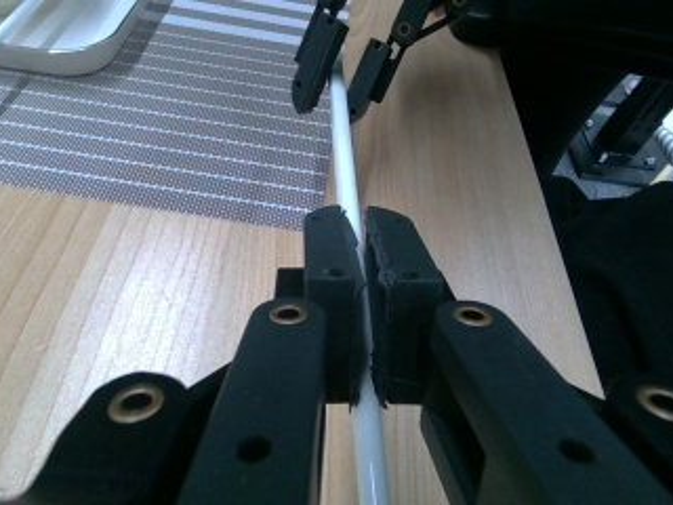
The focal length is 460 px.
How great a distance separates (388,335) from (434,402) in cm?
1.4

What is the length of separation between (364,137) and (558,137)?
0.232 metres

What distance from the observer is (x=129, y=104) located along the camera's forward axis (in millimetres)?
234

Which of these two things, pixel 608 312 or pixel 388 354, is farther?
pixel 608 312

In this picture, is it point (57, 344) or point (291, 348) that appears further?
point (57, 344)

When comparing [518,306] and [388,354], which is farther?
[518,306]

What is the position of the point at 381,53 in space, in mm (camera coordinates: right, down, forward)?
(18, -79, 180)

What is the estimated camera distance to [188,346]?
16.5 cm

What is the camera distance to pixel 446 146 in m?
0.253

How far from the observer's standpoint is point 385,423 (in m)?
0.161

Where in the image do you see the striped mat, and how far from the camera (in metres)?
[184,127], 0.229 metres

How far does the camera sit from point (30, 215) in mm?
186

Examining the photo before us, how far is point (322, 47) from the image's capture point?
0.595 feet

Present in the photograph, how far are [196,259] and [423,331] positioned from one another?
0.128 metres

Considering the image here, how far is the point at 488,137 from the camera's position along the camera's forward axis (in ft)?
0.859

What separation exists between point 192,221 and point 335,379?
0.436ft

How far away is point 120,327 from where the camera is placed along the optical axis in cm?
16.5

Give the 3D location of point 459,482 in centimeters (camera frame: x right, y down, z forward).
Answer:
(1.8, 3.4, 6.8)
